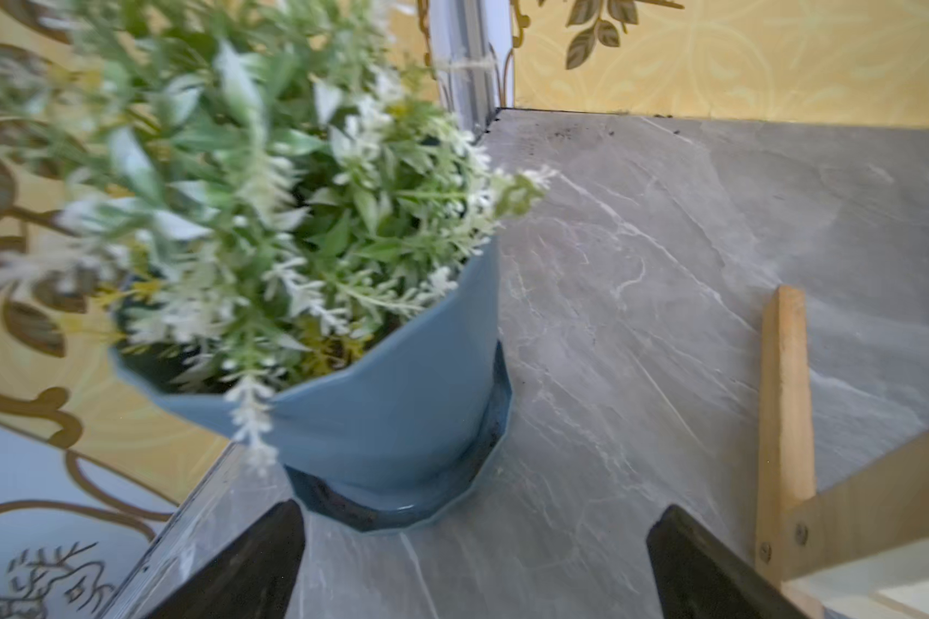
jaw tip to the potted bushy plant distance (cm): 9.2
